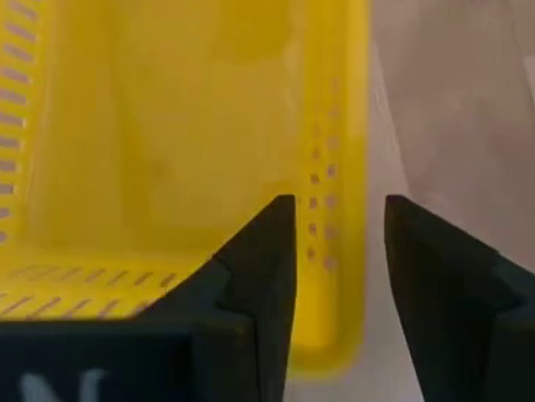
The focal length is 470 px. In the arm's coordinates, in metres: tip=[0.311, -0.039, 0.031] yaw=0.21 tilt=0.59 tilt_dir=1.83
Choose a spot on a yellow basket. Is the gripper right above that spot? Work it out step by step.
Yellow basket: pixel (103, 61)
Spot straight below the gripper: (346, 219)
Offset right in the image ≈ -0.082 m
Offset up in the image ≈ 0.056 m
Image right, in the arm's axes = (cos(yaw), sin(yaw)) = (cos(0.21), sin(0.21)) = (0.978, 0.208)
Image up, in the arm's axes = (-sin(yaw), cos(yaw)) = (-0.208, 0.978)
Move = offset right · image right + offset up · image up = -0.082 · (0.978, 0.208) + 0.056 · (-0.208, 0.978) = (-0.092, 0.038) m
Goal = tip + move = (0.311, -0.039) + (-0.092, 0.038) = (0.219, -0.001) m
Distance to move = √((-0.092)² + 0.038²) = 0.100 m
Lined up (within 0.02 m)? 0.100 ≥ 0.02, so no
